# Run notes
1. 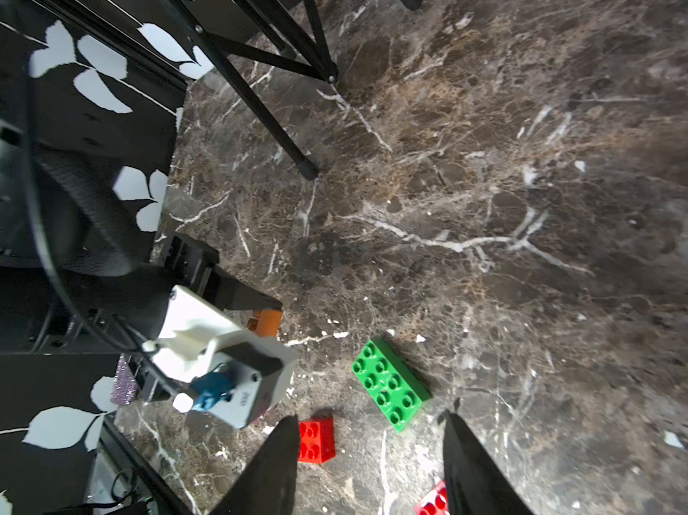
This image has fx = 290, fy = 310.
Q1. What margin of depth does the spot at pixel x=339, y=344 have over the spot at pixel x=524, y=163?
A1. 0.077 m

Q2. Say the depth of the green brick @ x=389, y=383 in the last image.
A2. 0.225 m

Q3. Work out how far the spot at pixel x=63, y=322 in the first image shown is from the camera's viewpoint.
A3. 0.168 m

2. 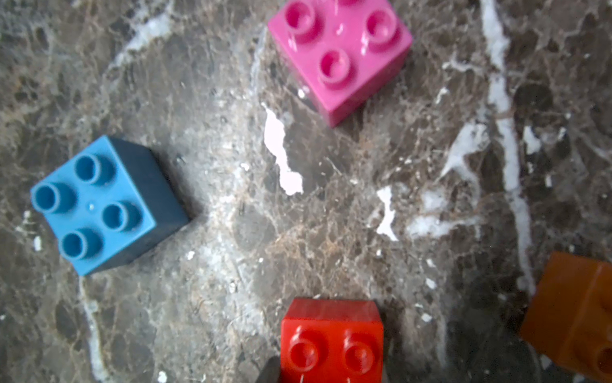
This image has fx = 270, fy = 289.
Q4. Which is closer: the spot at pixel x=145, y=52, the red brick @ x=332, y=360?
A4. The red brick @ x=332, y=360

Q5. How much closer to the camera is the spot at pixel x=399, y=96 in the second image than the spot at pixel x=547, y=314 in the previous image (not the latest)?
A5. 0.086 m

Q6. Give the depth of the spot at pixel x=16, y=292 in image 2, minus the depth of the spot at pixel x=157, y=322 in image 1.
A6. -0.077 m

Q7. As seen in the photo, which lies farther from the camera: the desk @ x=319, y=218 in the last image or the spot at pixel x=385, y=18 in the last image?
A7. The desk @ x=319, y=218 in the last image

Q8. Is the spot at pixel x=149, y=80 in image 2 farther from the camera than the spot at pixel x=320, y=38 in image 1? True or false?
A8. False

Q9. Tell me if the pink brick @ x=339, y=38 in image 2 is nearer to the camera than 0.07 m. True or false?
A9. False

